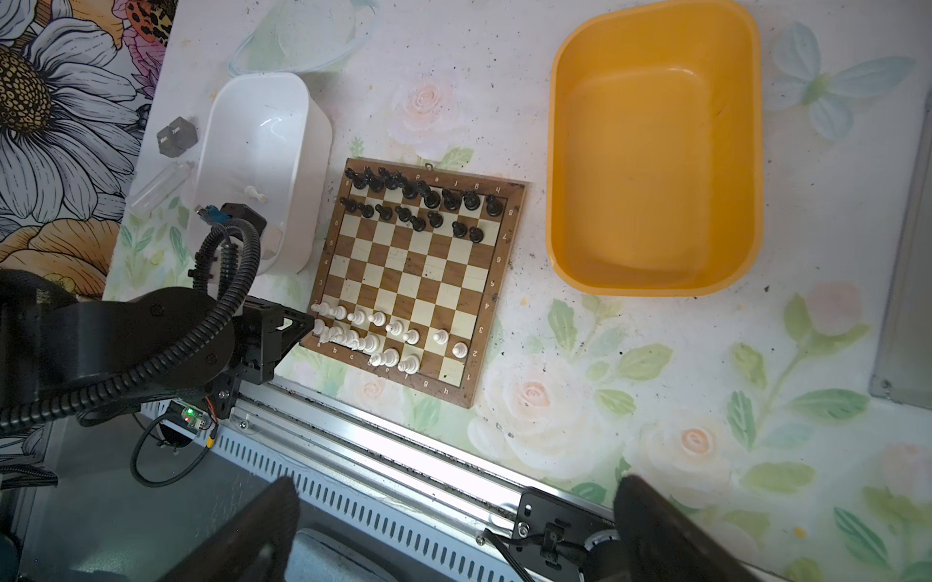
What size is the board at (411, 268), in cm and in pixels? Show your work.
Physical span: about 24.1 cm
Edges: (384, 377), (436, 170)
Span in the image = sqrt((436 - 384)^2 + (377 - 170)^2) = 213 px
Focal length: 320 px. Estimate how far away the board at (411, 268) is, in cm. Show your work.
Depth = focal length * physical span / span in the image = 320 * 24.1 / 213 = 36.2 cm
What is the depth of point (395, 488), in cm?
38.8
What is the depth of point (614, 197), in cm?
34.4
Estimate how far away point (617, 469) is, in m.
0.324
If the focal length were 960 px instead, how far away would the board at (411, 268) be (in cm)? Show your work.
Depth = focal length * physical span / span in the image = 960 * 24.1 / 213 = 108.6 cm
